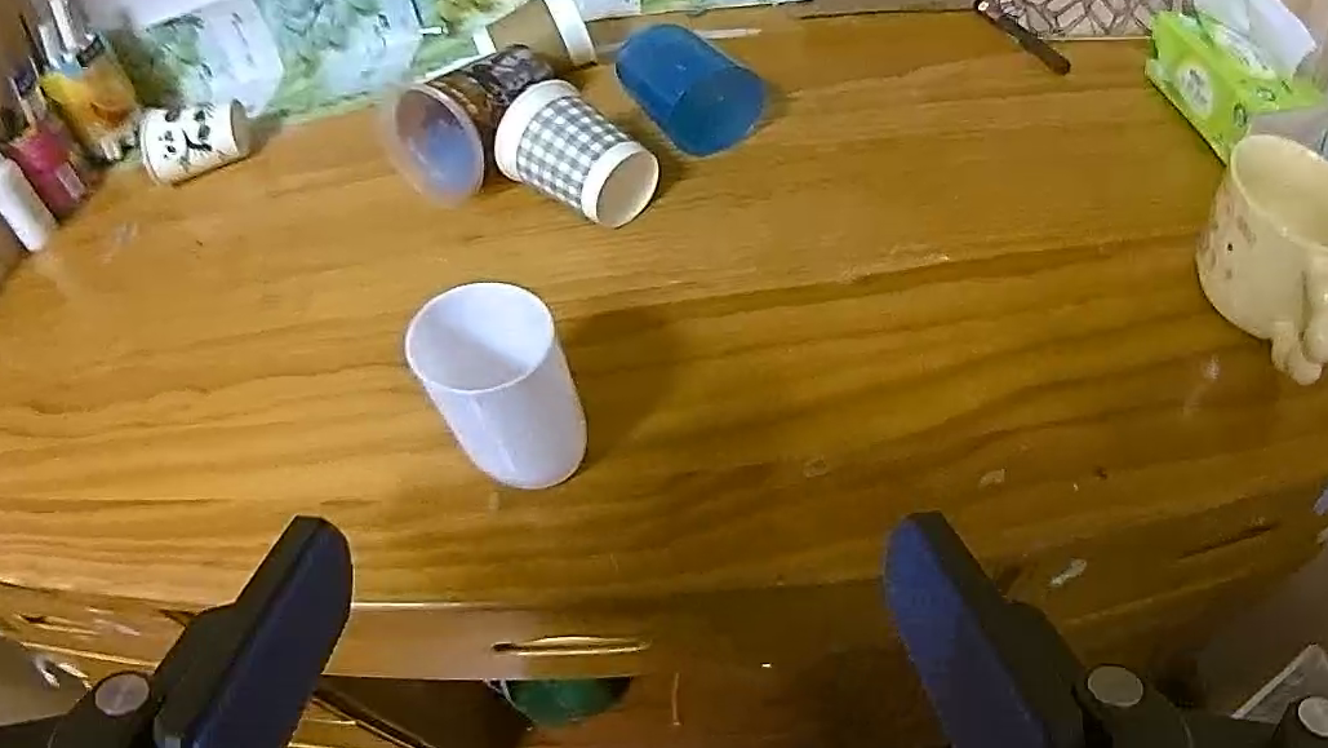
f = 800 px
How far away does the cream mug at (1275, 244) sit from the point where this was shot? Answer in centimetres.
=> About 30.0 centimetres from the camera.
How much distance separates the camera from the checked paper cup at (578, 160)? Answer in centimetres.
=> It's about 45.7 centimetres away.
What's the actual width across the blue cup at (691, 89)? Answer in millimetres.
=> I'd put it at 65 millimetres.
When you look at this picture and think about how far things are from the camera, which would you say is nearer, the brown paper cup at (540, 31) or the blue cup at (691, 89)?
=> That would be the blue cup.
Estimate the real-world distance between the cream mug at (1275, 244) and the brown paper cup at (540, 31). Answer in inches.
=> That's roughly 20.1 inches.
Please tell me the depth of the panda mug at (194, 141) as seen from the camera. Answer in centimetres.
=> 60.0 centimetres, roughly.
